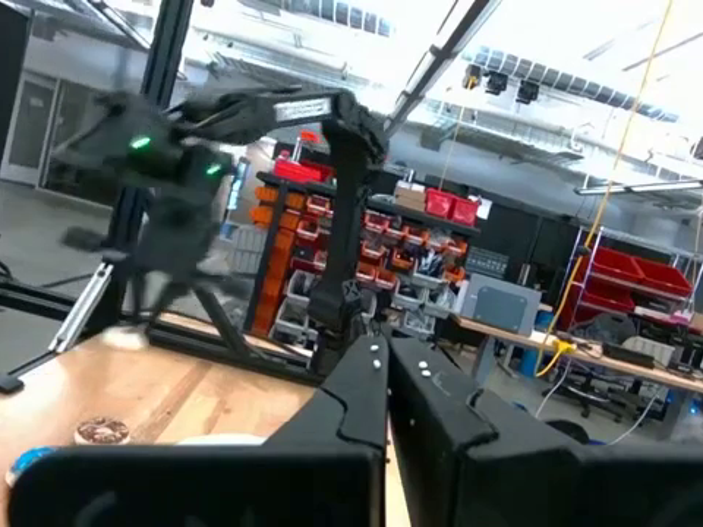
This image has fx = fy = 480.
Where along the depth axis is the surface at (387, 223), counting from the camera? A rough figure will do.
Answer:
The depth is 231 cm.
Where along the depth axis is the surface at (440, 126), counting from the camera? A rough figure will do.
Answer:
The depth is 470 cm.
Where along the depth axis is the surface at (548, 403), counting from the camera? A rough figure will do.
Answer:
The depth is 347 cm.
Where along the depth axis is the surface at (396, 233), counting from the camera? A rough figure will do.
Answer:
The depth is 229 cm.
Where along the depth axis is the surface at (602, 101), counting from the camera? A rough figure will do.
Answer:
The depth is 402 cm.
